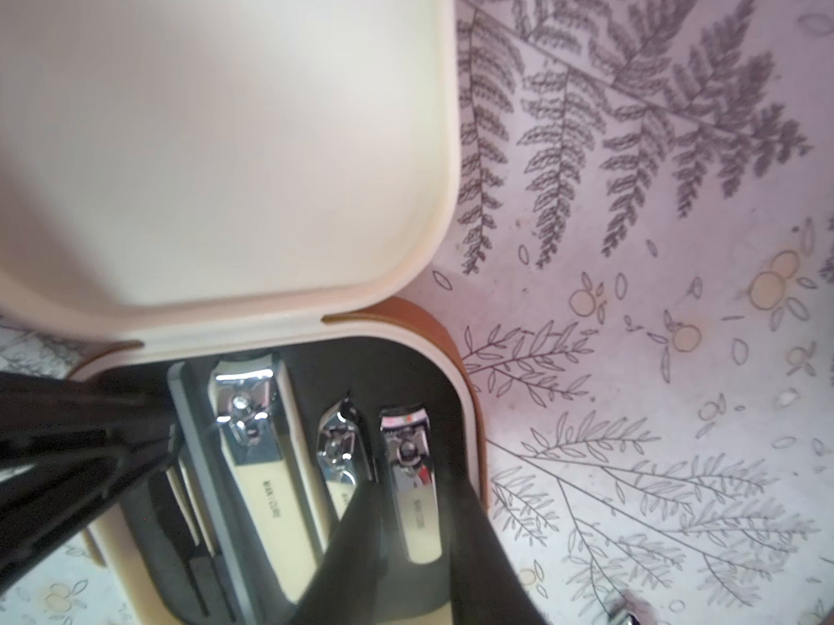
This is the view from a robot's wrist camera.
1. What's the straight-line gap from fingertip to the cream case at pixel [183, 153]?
0.092 metres
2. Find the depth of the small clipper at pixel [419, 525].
0.098 metres
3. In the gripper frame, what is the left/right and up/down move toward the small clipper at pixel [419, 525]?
0.001 metres right / 0.008 metres down
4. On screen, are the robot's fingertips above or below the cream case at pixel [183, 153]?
below
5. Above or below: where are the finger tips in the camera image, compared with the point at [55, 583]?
above
